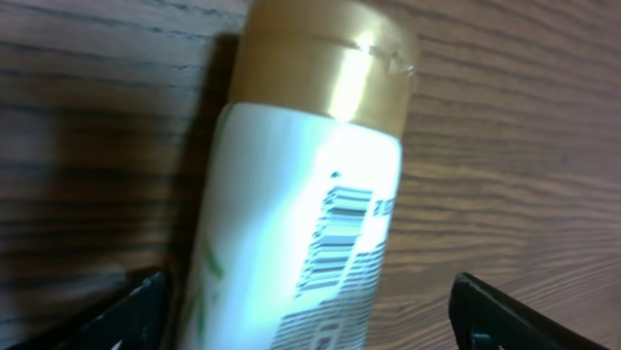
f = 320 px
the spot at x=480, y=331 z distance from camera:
7.9 cm
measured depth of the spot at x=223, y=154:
7.6 cm
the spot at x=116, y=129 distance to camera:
8.8 cm
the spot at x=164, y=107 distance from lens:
9.3 cm
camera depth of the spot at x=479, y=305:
7.9 cm
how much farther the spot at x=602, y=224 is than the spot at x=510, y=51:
11.0 cm
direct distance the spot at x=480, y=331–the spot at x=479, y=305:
0.7 cm
